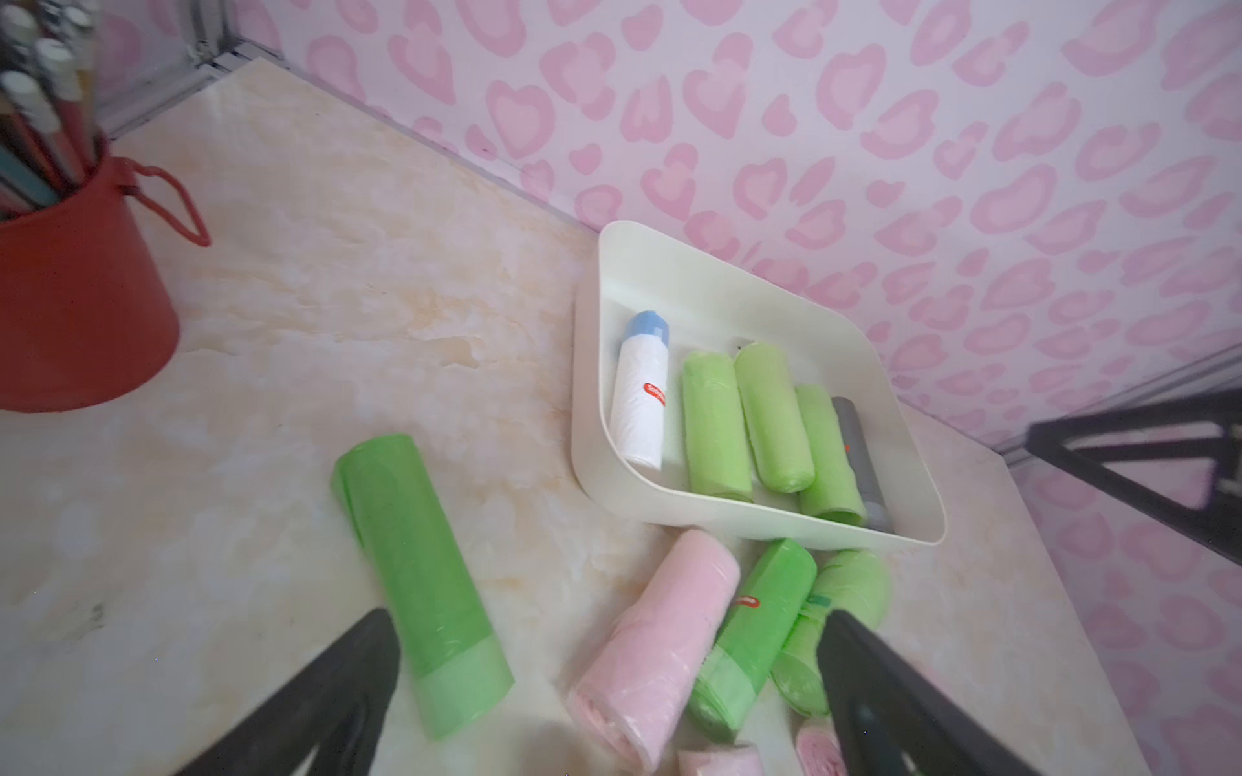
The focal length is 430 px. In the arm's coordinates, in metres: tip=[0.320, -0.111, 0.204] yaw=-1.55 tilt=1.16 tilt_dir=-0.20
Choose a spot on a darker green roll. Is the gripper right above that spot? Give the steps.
Darker green roll: at (417, 570)
Spot straight below the gripper: (457, 687)
Offset right in the picture ≈ -0.030 m
Offset up in the picture ≈ 0.047 m
Picture right, in the arm's axes = (cos(yaw), sin(yaw)) = (cos(-1.55), sin(-1.55)) = (0.021, -1.000)
Picture up, in the arm's axes = (-sin(yaw), cos(yaw)) = (1.000, 0.021)
Move = offset right × picture right + offset up × picture up = -0.030 × (0.021, -1.000) + 0.047 × (1.000, 0.021) = (0.046, 0.031) m
Target = tip + move = (0.320, -0.111) + (0.046, 0.031) = (0.366, -0.080) m
Distance to move = √(0.046² + 0.031²) = 0.055 m
Lined up (within 0.02 m)? 0.055 ≥ 0.02, so no
